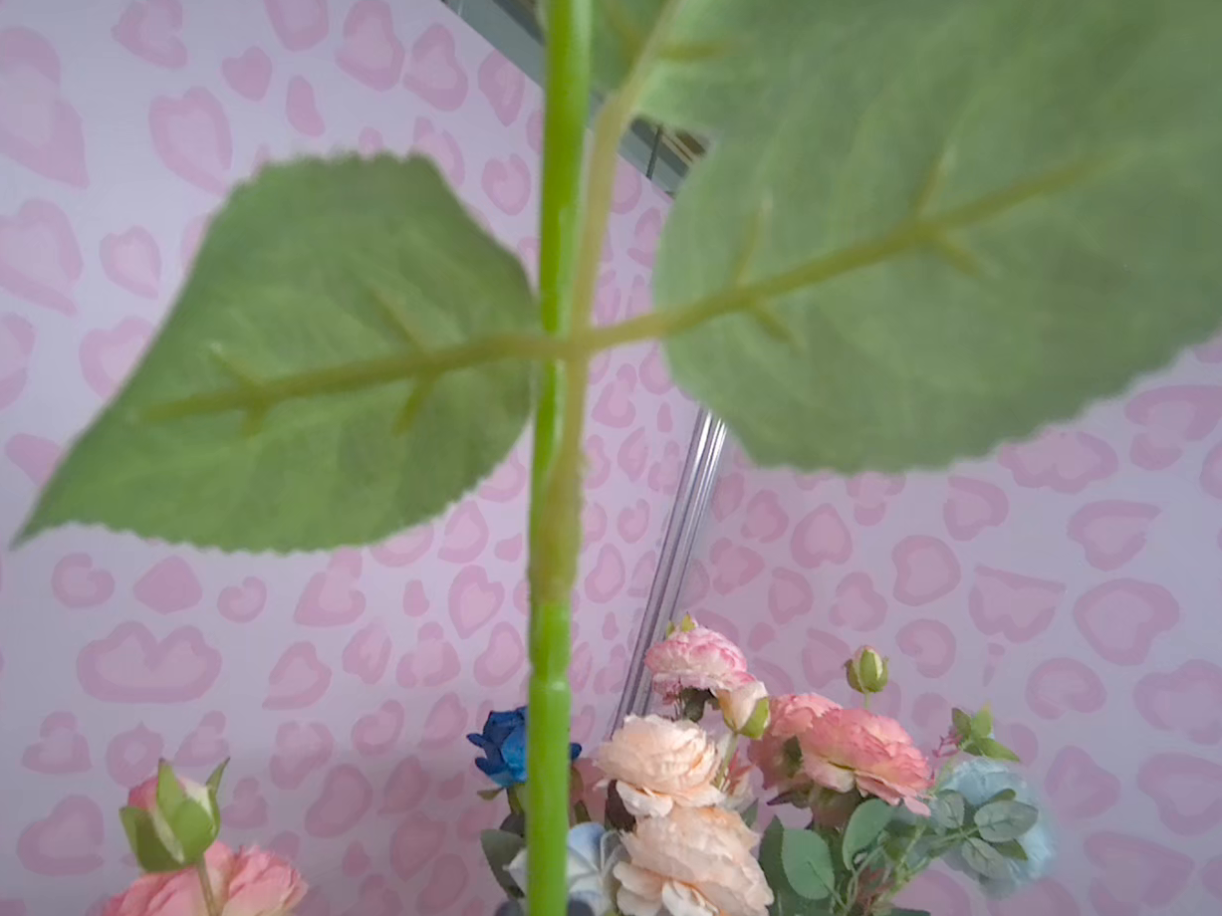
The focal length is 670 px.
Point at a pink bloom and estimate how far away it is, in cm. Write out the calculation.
Location: (694, 660)
Opposite edges: (652, 678), (737, 648)
Size in the image = sqrt((737 - 652)**2 + (678 - 648)**2) = 90 px
True size ~ 6.3 cm
Distance from the camera = focal length * true size / size in the image = 670 * 6.3 / 90 = 46.9 cm
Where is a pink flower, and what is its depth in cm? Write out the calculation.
Location: (859, 751)
Opposite edges: (860, 789), (881, 715)
Size in the image = sqrt((881 - 860)**2 + (789 - 715)**2) = 77 px
True size ~ 4.3 cm
Distance from the camera = focal length * true size / size in the image = 670 * 4.3 / 77 = 37.4 cm
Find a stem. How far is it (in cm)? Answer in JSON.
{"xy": [561, 137], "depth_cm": 6.6}
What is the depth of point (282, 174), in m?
0.07
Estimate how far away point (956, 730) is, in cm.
48.8
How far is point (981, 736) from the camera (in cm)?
47.7
